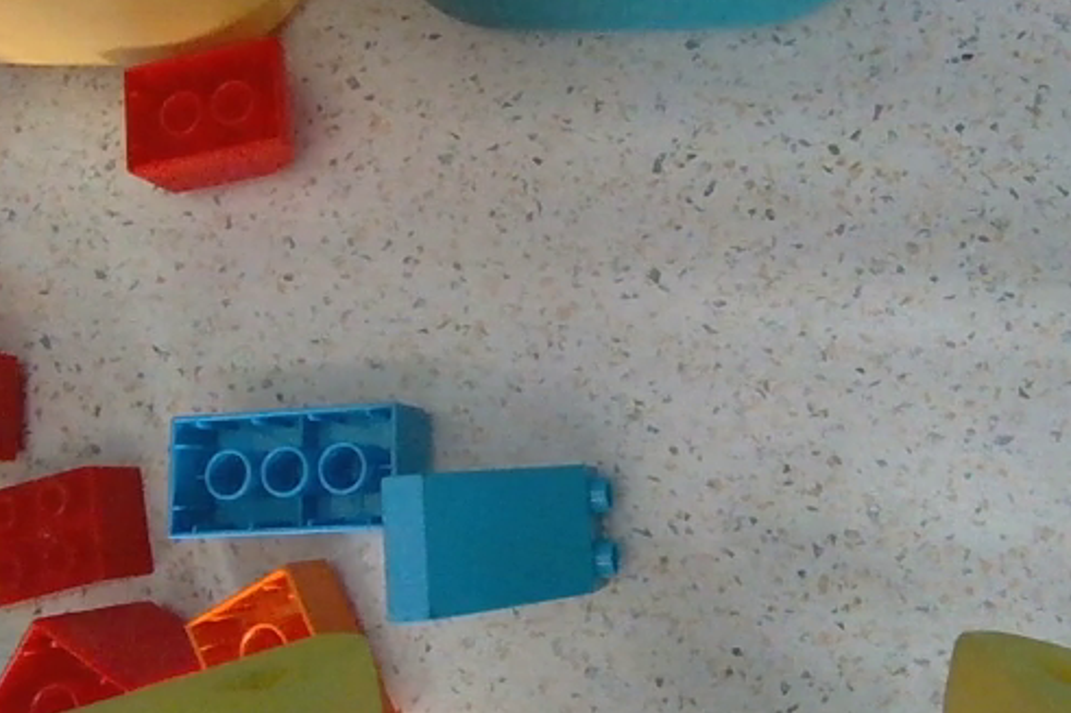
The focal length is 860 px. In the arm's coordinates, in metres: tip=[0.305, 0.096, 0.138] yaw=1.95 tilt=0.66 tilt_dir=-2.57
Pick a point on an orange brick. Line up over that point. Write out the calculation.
Orange brick: pixel (297, 602)
Where the gripper would land: (730, 587)
Offset right in the picture ≈ -0.107 m
Offset up in the picture ≈ -0.003 m
Picture right, in the arm's axes = (cos(yaw), sin(yaw)) = (cos(1.95), sin(1.95)) = (-0.370, 0.929)
Picture up, in the arm's axes = (-sin(yaw), cos(yaw)) = (-0.929, -0.370)
Move = offset right × picture right + offset up × picture up = -0.107 × (-0.370, 0.929) + (-0.003) × (-0.929, -0.370) = (0.042, -0.098) m
New position = tip + move = (0.305, 0.096) + (0.042, -0.098) = (0.347, -0.002) m
Distance to move = √(0.042² + (-0.098)²) = 0.107 m
Lined up before the move (within 0.02 m)? 0.107 ≥ 0.02, so no
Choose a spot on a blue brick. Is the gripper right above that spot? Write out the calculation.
Blue brick: pixel (278, 472)
Where the gripper would land: (730, 587)
Offset right in the picture ≈ -0.116 m
Offset up in the picture ≈ 0.030 m
Picture right, in the arm's axes = (cos(yaw), sin(yaw)) = (cos(1.95), sin(1.95)) = (-0.370, 0.929)
Picture up, in the arm's axes = (-sin(yaw), cos(yaw)) = (-0.929, -0.370)
Move = offset right × picture right + offset up × picture up = -0.116 × (-0.370, 0.929) + 0.030 × (-0.929, -0.370) = (0.015, -0.119) m
New position = tip + move = (0.305, 0.096) + (0.015, -0.119) = (0.320, -0.023) m
Distance to move = √(0.015² + (-0.119)²) = 0.120 m
Lined up (within 0.02 m)? 0.120 ≥ 0.02, so no
